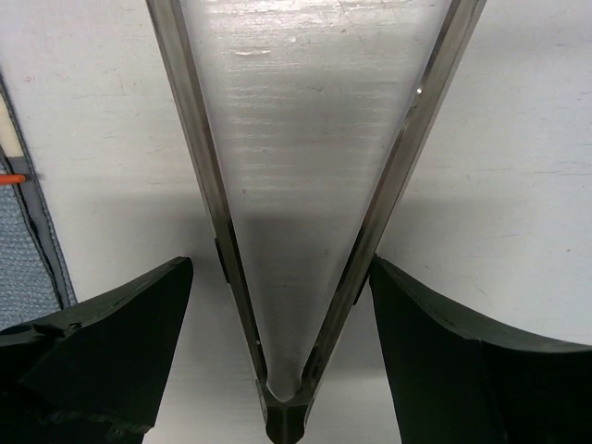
Between point (264, 188) and point (68, 404), the one lying at greater depth is point (264, 188).
Point (54, 223) lies at roughly 14cm from the camera.
In this photo, of point (217, 237) and point (530, 43), the one closer to the camera is point (530, 43).
